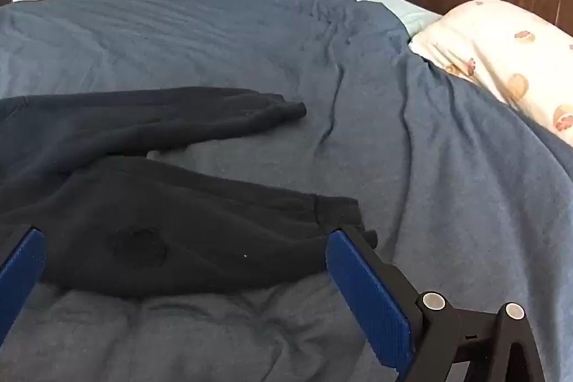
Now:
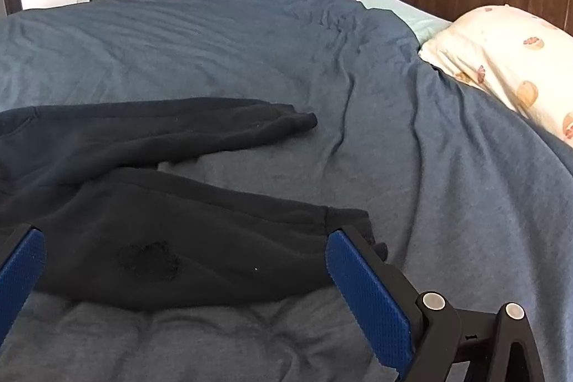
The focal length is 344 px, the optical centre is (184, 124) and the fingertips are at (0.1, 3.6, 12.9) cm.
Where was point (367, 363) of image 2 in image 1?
[359, 349]
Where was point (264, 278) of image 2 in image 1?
[254, 263]
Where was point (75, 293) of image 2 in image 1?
[65, 280]
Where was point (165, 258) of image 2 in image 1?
[154, 244]
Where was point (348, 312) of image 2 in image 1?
[343, 305]
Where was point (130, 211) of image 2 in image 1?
[119, 198]
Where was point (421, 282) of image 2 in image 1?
[414, 270]
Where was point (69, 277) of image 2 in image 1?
[58, 264]
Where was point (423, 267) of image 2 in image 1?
[415, 253]
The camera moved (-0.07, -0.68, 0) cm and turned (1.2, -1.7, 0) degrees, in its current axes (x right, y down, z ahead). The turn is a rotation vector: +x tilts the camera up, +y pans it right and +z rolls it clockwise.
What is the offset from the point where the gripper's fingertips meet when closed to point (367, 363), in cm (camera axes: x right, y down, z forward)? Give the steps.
Match in image 1: (359, 349)
Lens distortion: too large to triangulate
Depth ≈ 19.1 cm
Right of the camera ≈ 14.3 cm
Down from the camera ≈ 18.7 cm
Offset = (right, down, depth) - fingertips = (14.3, 18.7, 19.1) - (0.1, 3.6, 12.9) = (14.2, 15.1, 6.2) cm
If I closed now, would that point be between the fingertips? no
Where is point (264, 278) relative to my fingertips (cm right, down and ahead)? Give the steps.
Match in image 1: (254, 263)
Lens distortion: too large to triangulate
Depth ≈ 26.3 cm
Right of the camera ≈ 6.8 cm
Down from the camera ≈ 12.9 cm
Offset = (right, down, depth) - fingertips = (6.8, 12.9, 26.3) - (0.1, 3.6, 12.9) = (6.7, 9.3, 13.4) cm
If I closed now, would that point be between the fingertips? no
